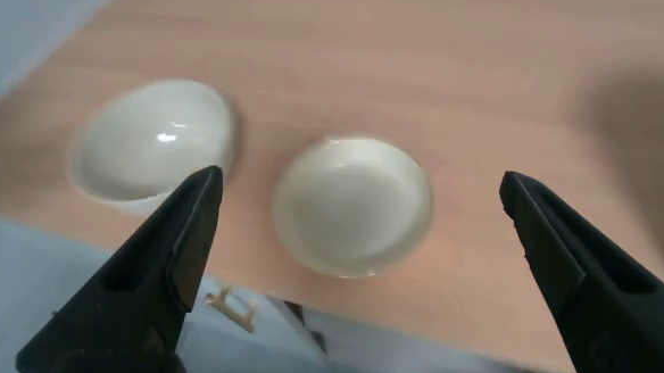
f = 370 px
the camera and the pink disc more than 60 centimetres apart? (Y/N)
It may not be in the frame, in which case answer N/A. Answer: N/A
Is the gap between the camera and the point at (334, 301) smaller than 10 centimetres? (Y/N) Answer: N
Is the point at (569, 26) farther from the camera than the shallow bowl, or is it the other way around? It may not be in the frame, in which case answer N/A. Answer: point at (569, 26)
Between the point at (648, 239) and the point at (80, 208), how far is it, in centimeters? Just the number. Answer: 51.7
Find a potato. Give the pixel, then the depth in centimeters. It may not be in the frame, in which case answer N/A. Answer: N/A
